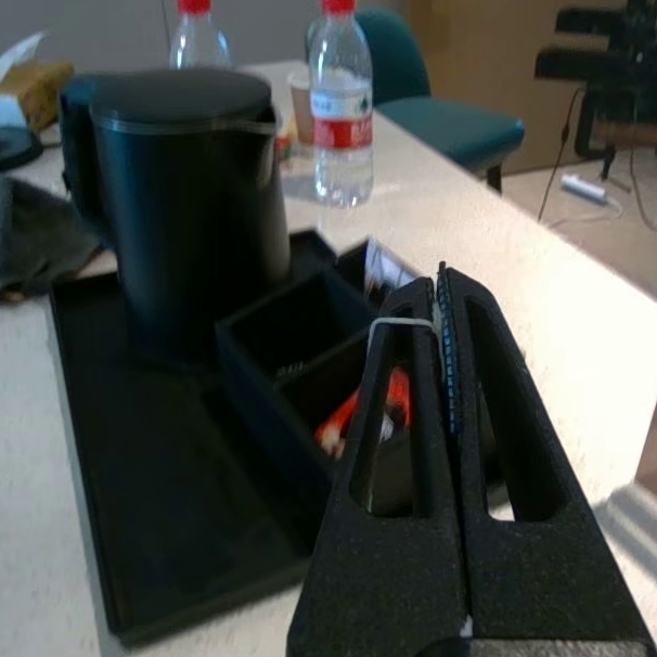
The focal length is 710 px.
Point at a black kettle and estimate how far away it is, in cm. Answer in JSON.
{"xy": [167, 130], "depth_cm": 43.3}
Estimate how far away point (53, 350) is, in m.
0.560
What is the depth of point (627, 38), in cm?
115.3
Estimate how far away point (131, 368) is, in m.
0.529
